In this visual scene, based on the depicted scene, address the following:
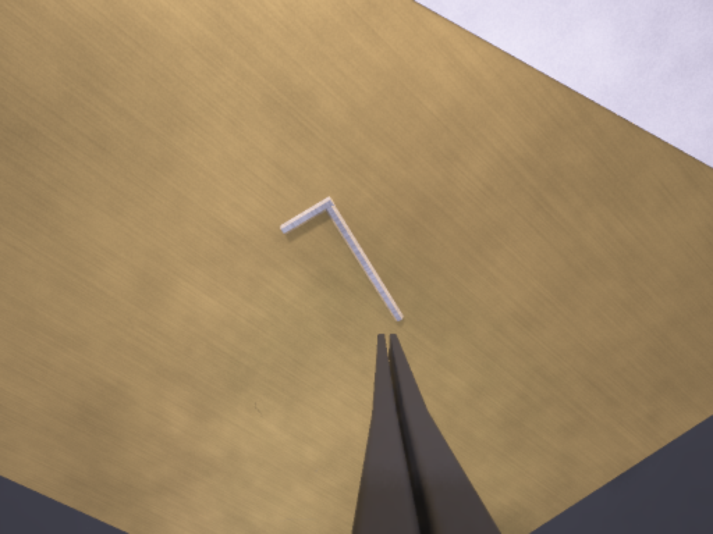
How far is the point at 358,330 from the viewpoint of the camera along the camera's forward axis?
184 mm

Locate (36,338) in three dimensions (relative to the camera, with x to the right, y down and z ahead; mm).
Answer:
(-157, 35, 184)

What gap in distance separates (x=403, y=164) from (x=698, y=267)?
14.6 cm

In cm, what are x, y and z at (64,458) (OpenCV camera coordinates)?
(-16.7, 11.0, 21.5)

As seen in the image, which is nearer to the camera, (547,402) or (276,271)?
(276,271)

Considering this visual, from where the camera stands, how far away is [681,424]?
20.9 centimetres

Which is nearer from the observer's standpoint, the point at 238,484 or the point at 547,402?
the point at 547,402

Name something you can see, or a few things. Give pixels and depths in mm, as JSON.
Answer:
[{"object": "hex key", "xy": [351, 244], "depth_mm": 162}]

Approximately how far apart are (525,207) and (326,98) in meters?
0.095

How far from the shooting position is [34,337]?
18.4 cm

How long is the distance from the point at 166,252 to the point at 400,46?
0.129 metres

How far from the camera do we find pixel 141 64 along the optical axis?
139 mm

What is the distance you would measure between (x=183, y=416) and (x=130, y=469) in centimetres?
5.5

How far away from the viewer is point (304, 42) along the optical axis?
0.137 meters

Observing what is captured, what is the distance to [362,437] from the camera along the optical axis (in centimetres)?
21.0

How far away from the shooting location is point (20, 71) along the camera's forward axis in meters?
0.140

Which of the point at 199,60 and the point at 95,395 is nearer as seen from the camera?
the point at 199,60

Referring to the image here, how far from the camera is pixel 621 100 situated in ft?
0.475
